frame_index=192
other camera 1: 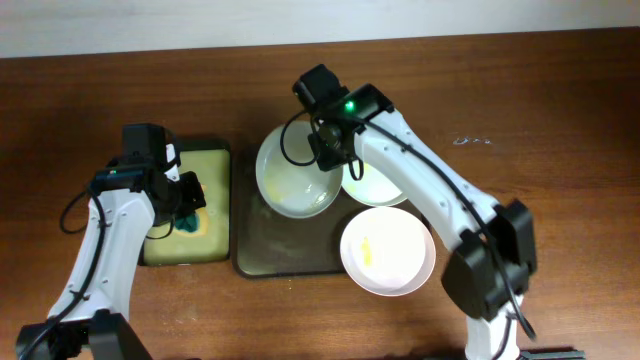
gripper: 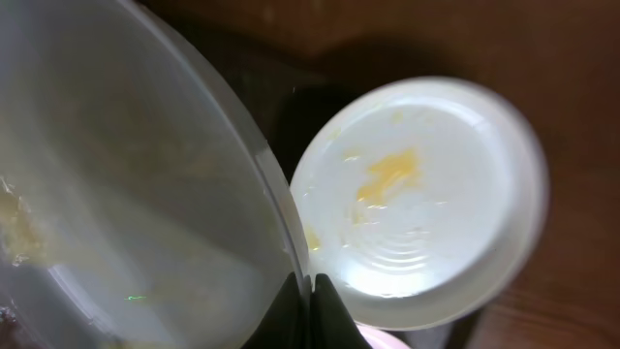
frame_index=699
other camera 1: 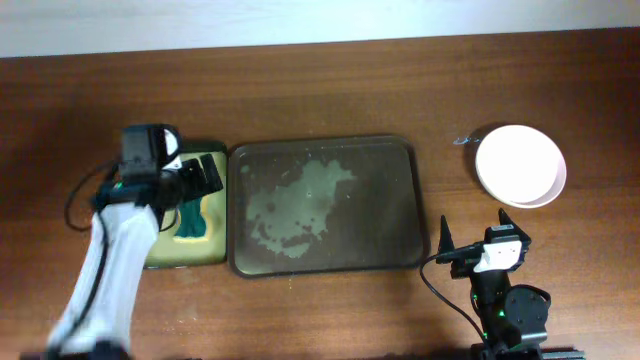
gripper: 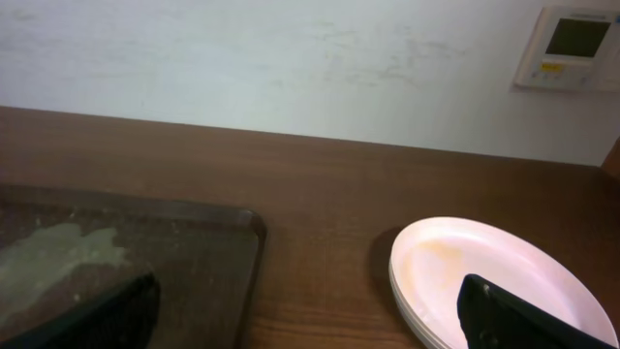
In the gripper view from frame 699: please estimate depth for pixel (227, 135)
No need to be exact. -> That's 59cm.
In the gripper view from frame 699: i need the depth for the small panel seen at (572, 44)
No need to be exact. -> Close to 52cm.
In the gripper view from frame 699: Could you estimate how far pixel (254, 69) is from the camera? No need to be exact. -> Estimated at 57cm.
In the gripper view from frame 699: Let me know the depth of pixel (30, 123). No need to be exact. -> I'd estimate 57cm.
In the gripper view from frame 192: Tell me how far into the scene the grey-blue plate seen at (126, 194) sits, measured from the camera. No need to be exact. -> 14cm from the camera.
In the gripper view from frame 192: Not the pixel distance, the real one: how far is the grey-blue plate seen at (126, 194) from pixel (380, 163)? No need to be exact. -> Straight line: 16cm.
